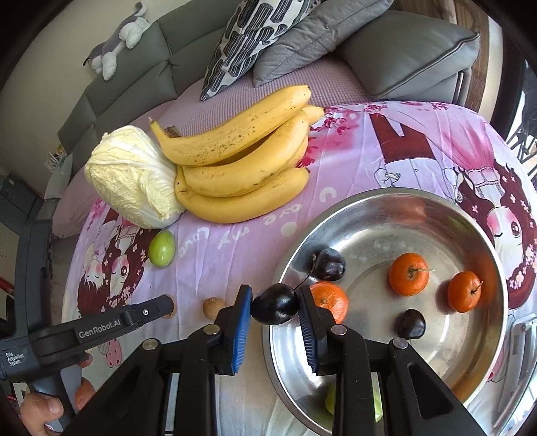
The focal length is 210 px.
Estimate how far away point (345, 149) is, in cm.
24.6
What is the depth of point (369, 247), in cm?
18.7
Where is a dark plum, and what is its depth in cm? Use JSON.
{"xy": [275, 305], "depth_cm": 10.8}
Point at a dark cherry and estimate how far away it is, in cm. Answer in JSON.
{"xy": [331, 264], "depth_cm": 17.1}
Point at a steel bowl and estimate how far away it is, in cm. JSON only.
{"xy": [375, 226], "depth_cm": 18.7}
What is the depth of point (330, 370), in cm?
6.7
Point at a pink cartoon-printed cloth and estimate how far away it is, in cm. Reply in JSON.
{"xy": [429, 135], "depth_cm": 20.9}
